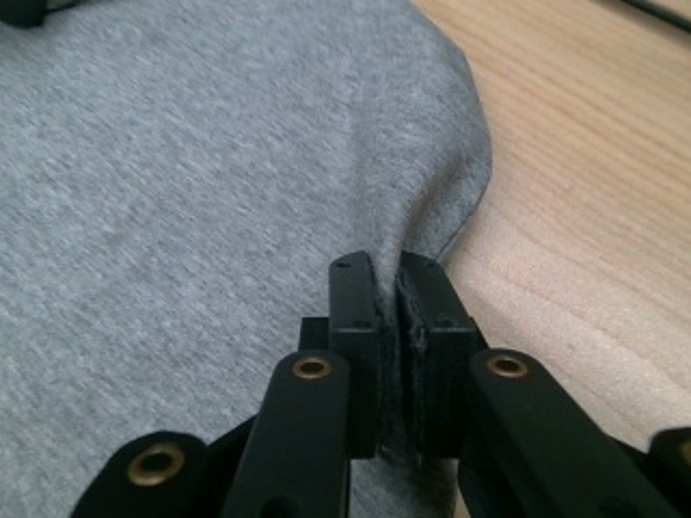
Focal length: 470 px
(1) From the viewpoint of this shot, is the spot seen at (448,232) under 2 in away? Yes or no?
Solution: No
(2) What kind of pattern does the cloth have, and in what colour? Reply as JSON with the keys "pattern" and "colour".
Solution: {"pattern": "heathered, finely flecked", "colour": "grey"}
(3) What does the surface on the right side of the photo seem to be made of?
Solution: Wood, or a wood-look laminate
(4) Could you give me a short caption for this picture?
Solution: Black gripper pinching grey fabric
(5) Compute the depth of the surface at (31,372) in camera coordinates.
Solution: 3.9 in
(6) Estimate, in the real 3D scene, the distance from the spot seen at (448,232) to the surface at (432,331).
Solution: 1.3 in
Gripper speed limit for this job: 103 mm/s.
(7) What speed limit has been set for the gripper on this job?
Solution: 103 mm/s
